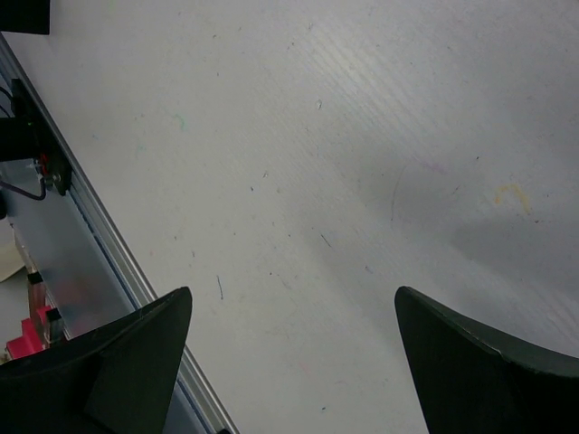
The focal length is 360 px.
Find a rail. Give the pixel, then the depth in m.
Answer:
[81,235], 0.563 m

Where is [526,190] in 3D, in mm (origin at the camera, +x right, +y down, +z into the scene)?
(96, -14, 147)

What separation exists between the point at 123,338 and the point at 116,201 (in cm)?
40.6

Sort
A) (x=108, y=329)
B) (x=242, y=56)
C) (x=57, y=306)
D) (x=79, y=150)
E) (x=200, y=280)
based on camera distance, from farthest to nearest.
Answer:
(x=57, y=306) → (x=79, y=150) → (x=200, y=280) → (x=242, y=56) → (x=108, y=329)

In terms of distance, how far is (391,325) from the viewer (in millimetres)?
213

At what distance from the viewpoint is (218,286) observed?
1.096 feet

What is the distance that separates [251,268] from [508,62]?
0.716 ft

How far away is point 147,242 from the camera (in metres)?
0.42

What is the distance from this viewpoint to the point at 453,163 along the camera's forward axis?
163mm

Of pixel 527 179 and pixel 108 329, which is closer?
pixel 108 329

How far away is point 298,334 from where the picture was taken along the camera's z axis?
27.4cm

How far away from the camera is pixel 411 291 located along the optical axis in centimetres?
13.0

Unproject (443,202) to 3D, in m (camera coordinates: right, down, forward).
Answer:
(0.071, -0.010, 0.171)

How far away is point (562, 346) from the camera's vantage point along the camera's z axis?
0.15 meters

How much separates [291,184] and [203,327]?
222mm

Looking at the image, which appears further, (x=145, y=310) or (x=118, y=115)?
(x=118, y=115)

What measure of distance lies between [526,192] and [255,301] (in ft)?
0.71

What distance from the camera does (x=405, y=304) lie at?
13.4 centimetres
